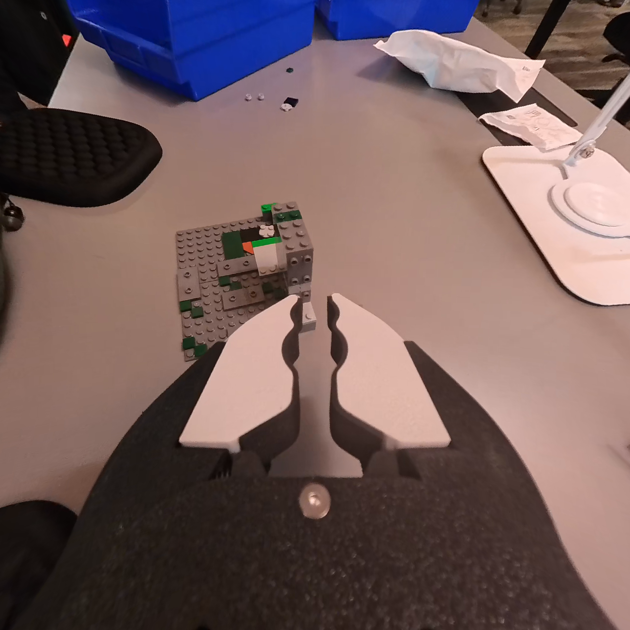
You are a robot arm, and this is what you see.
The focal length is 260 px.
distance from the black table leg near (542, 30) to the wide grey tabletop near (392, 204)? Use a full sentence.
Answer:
A string stretched from the black table leg near (542, 30) to the wide grey tabletop near (392, 204) would measure 2539 mm.
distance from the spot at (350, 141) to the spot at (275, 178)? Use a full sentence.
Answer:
A string stretched from the spot at (350, 141) to the spot at (275, 178) would measure 117 mm.
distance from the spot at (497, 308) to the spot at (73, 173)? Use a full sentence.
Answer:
A string stretched from the spot at (497, 308) to the spot at (73, 173) would measure 406 mm.
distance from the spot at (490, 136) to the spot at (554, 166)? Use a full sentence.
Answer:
A string stretched from the spot at (490, 136) to the spot at (554, 166) would measure 85 mm.
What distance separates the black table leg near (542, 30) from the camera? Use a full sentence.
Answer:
The camera's distance to the black table leg near (542, 30) comes out to 1652 mm.
